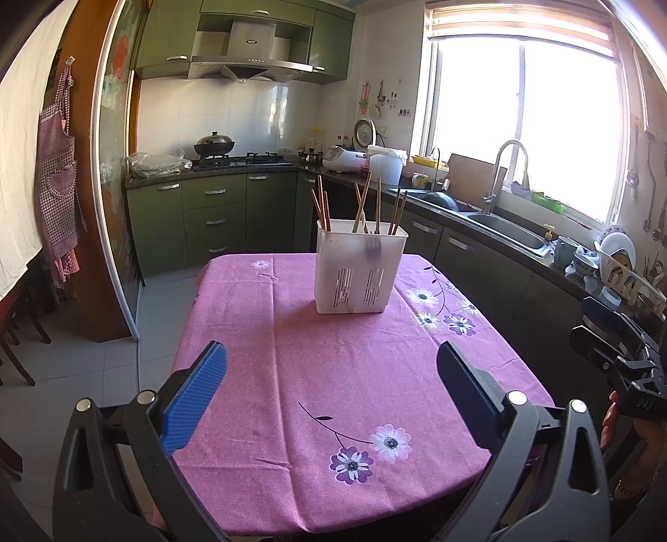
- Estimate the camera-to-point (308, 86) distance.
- 6.7 feet
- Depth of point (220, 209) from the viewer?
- 5.5 feet
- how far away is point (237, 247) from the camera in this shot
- 6.2 feet
